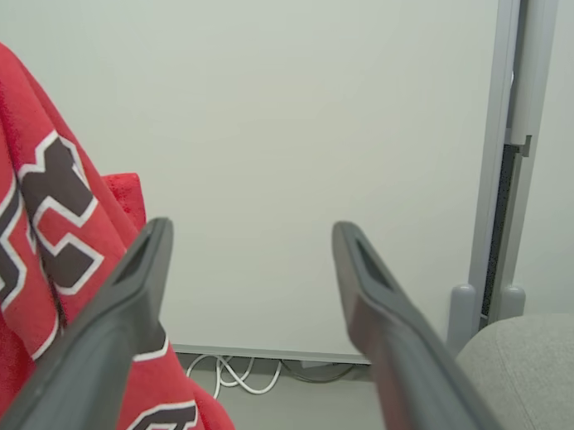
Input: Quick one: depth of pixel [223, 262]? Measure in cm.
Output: 77.4
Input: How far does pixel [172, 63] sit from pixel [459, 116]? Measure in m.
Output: 0.466
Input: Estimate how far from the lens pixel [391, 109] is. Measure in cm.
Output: 65.2
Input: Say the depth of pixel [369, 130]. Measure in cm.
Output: 66.6
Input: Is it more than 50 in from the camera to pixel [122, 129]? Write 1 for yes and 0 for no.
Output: 0
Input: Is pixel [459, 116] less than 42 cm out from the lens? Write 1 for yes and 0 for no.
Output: 0
